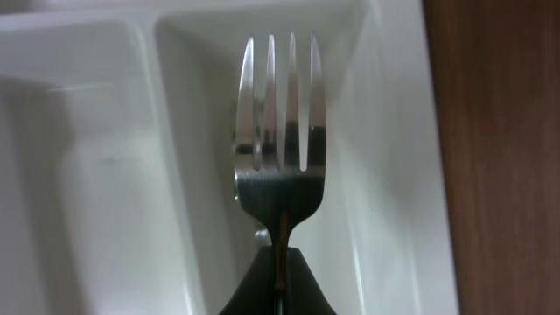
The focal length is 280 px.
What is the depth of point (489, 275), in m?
0.196
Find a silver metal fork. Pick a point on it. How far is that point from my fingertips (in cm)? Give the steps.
Where the fingertips would meet: at (276, 260), depth: about 9.5 cm
Silver metal fork: at (278, 196), depth: about 8.8 cm
Ahead = object depth - fingertip depth = 8.8 - 9.5 = -0.7 cm
Right of the fingertips: about 0.1 cm
Down from the fingertips: about -2.2 cm
Total distance = sqrt(ahead^2 + right^2 + down^2) = sqrt((-0.7)^2 + 0.1^2 + (-2.2)^2) = 2.3 cm
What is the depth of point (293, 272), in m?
0.073
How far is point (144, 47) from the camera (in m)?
0.122
